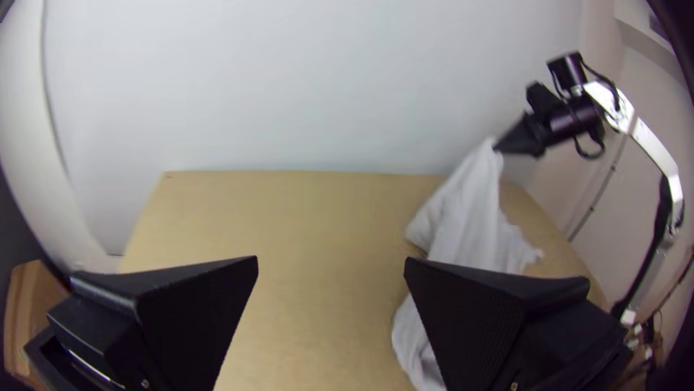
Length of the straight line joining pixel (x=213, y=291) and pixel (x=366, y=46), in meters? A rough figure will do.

Somewhere around 0.56 meters.

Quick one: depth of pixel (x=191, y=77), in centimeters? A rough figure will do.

About 43 centimeters from the camera.

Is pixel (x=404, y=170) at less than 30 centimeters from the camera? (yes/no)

no

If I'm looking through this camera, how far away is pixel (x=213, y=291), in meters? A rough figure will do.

Approximately 0.07 meters.

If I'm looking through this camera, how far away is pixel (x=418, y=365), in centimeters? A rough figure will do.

The depth is 27 centimeters.

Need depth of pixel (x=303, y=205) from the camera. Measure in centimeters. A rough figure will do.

52 centimeters or so.

